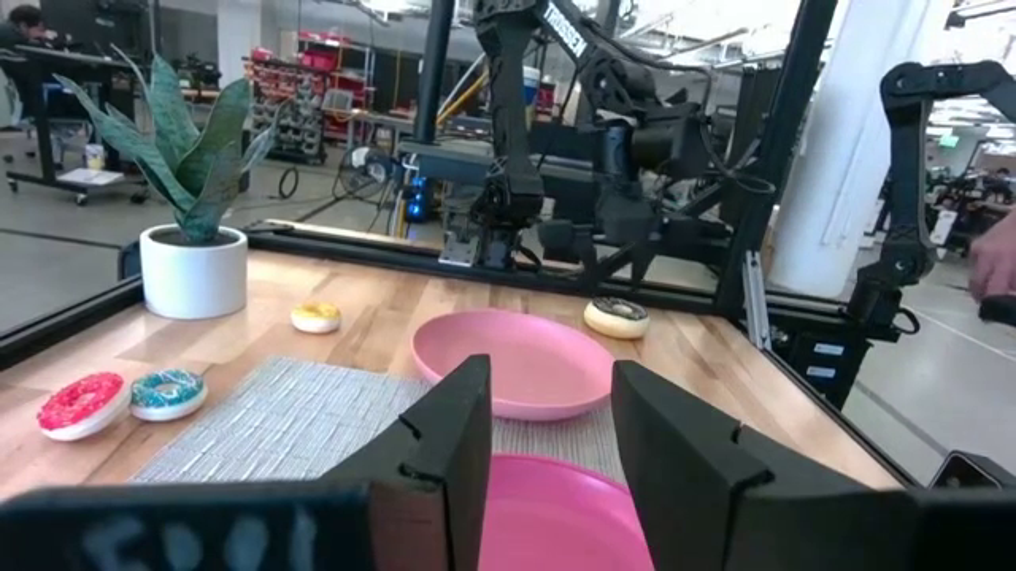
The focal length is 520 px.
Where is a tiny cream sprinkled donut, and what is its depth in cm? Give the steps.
Pixel: (315, 318)
Endpoints: (291, 318), (340, 318)
Size in the image = 340 - 291 = 49 px
Physical size ≈ 4.4 cm
Distance = focal length × physical size / size in the image = 520 × 4.4 / 49 = 46.7 cm
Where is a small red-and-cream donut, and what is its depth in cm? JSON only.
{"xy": [89, 403], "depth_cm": 30.3}
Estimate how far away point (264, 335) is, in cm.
46.1
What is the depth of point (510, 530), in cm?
28.7
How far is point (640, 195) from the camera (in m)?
0.576
